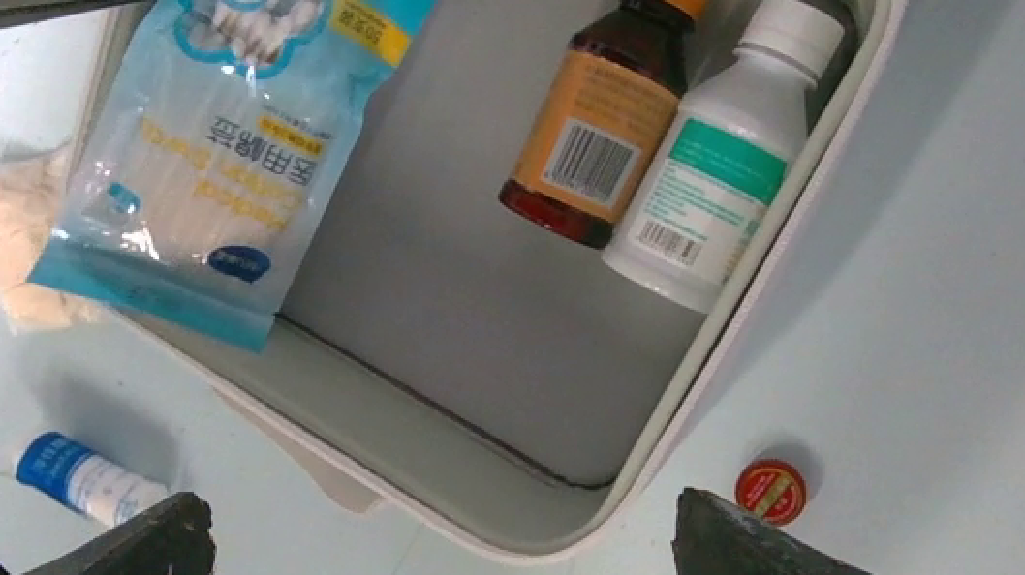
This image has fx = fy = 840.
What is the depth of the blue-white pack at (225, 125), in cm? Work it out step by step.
Physical size ≈ 8.7 cm
Edge pixels: (118, 72), (336, 181)
Size in pixels = sqrt((336 - 118)^2 + (181 - 72)^2) = 244 px
Depth = focal length * physical size / size in pixels = 840 * 8.7 / 244 = 30.0 cm
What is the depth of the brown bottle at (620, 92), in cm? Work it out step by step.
Physical size ≈ 4.2 cm
Edge pixels: (561, 64), (672, 116)
Size in pixels = sqrt((672 - 561)^2 + (116 - 64)^2) = 123 px
Depth = focal length * physical size / size in pixels = 840 * 4.2 / 123 = 28.7 cm
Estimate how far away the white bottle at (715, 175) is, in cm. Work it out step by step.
Physical size ≈ 9.8 cm
Edge pixels: (656, 291), (803, 4)
Size in pixels = sqrt((803 - 656)^2 + (291 - 4)^2) = 322 px
Depth = focal length * physical size / size in pixels = 840 * 9.8 / 322 = 25.6 cm
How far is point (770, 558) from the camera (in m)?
0.108
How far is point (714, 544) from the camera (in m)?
0.128
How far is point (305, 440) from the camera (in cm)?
30.4
